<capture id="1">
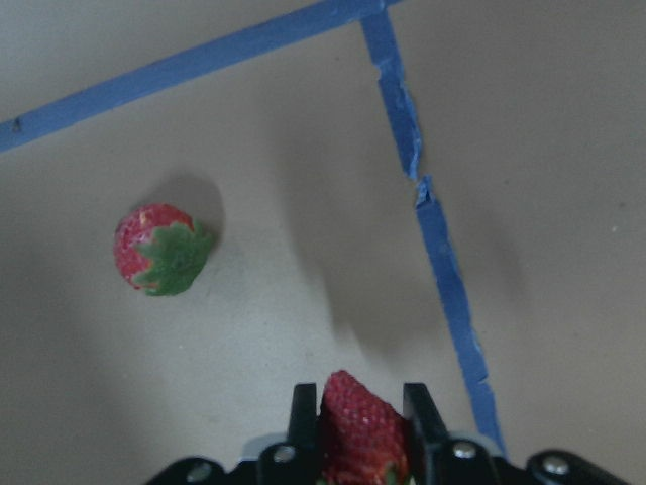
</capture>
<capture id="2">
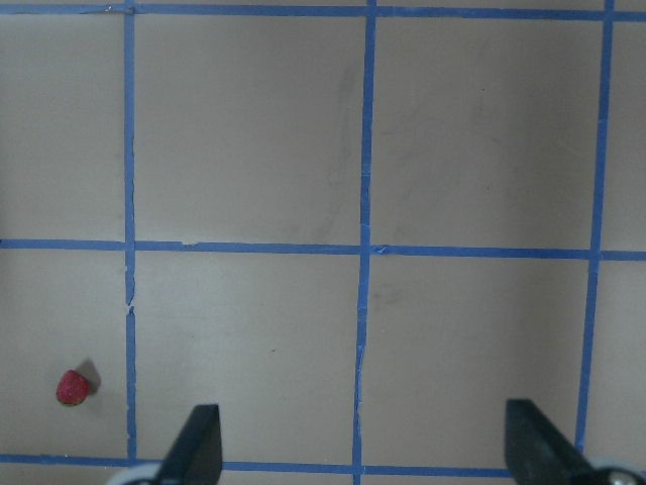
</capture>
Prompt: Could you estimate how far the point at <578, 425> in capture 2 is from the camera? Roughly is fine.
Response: 19 in

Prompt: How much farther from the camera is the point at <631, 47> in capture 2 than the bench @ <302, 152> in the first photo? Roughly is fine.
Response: 11 in

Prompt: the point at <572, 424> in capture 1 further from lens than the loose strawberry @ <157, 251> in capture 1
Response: yes

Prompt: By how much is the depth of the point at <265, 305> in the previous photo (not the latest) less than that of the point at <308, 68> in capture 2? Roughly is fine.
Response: 11 in

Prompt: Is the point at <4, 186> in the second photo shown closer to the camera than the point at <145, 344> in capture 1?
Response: no

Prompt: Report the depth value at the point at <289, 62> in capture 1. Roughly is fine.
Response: 6 in

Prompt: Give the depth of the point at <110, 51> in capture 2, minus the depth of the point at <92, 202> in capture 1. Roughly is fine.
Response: 11 in

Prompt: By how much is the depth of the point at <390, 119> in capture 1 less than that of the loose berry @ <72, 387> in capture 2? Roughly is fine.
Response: 12 in

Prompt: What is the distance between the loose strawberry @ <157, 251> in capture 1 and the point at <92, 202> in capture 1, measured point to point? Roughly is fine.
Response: 2 in

